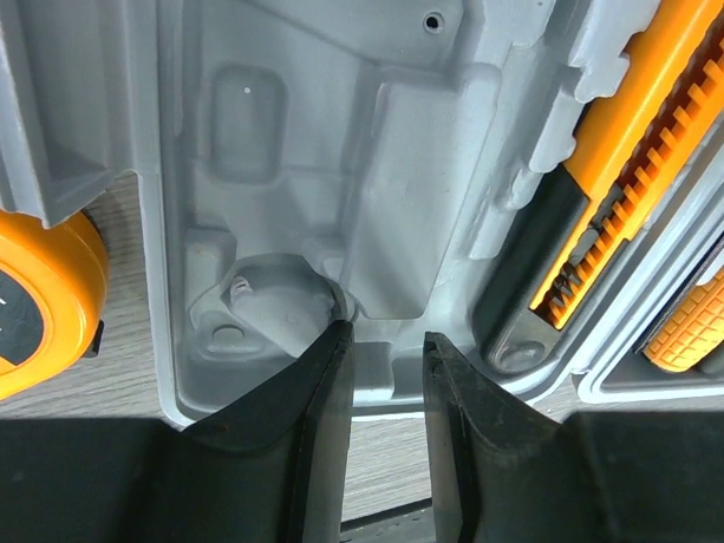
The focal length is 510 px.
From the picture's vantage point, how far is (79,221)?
11.3cm

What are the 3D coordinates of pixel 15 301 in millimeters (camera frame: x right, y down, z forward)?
(-69, 6, 106)

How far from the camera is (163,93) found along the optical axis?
3.35 inches

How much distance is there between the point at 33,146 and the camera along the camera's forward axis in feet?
0.22

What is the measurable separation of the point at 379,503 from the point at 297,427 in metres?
0.20

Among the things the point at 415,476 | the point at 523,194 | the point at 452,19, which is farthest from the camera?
the point at 415,476

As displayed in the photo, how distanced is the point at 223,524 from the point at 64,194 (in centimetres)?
5.2

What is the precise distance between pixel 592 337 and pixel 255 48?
119mm

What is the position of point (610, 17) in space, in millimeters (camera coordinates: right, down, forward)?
(45, -46, 89)

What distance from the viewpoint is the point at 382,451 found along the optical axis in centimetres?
21.7

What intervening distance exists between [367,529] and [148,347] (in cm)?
17.8

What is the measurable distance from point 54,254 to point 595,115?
0.11 metres

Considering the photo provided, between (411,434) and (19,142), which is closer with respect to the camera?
(19,142)

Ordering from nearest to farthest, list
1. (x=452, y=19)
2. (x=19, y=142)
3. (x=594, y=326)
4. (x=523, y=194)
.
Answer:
(x=19, y=142), (x=452, y=19), (x=523, y=194), (x=594, y=326)

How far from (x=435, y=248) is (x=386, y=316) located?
24 mm

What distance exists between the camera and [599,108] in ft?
0.34

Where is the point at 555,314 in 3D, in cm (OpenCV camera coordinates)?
(5.5, 1.2, 14.1)

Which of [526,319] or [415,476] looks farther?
[415,476]

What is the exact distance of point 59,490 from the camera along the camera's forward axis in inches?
1.28

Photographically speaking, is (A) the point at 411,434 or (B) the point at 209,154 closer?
(B) the point at 209,154

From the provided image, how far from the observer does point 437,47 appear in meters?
0.09

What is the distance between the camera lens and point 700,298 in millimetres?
154

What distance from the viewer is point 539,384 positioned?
0.540 ft
